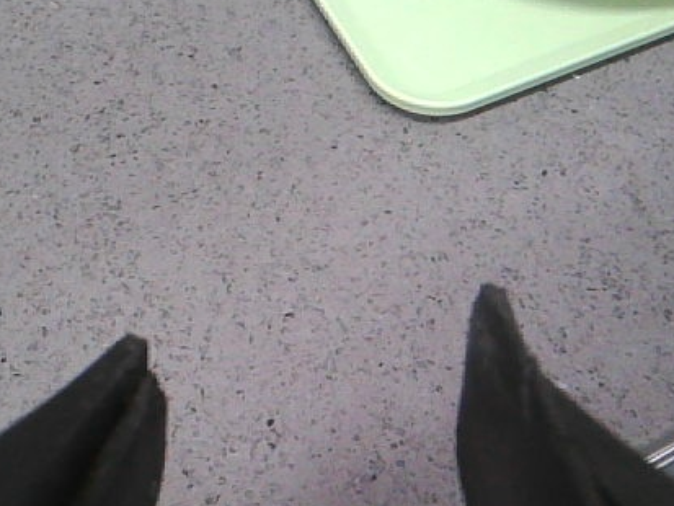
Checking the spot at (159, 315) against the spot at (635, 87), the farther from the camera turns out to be the spot at (635, 87).
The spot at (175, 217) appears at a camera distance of 322 mm.
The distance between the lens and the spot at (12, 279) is 307 mm.
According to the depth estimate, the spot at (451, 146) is 343 mm from the camera.
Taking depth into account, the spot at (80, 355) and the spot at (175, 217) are 66 mm apart.
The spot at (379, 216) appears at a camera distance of 324 mm.
